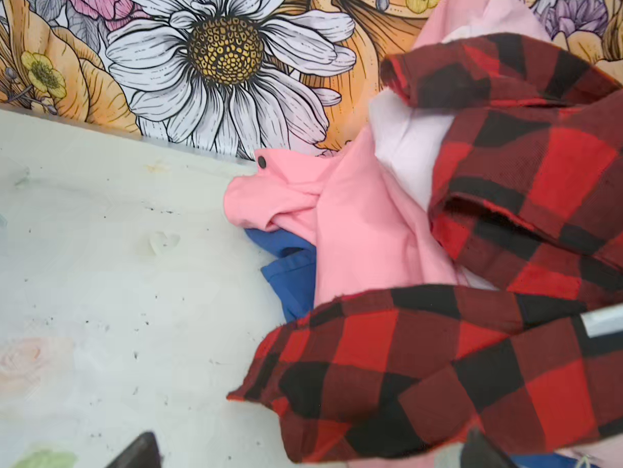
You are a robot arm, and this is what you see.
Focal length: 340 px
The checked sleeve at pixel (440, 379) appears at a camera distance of 19.6 centimeters.
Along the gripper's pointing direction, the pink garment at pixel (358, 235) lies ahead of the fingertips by 19.7 centimeters.
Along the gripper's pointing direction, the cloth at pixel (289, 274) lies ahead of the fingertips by 23.2 centimeters.
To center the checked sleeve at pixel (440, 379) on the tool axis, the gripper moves 7.7 centimeters to the right and 6.2 centimeters down.
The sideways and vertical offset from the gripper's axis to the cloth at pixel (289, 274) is 1.7 centimeters to the left and 8.5 centimeters down.
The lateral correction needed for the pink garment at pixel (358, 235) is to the right.
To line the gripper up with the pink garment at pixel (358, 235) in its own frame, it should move 4.3 centimeters to the right and 3.1 centimeters down.
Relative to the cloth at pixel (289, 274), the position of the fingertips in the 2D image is lower.
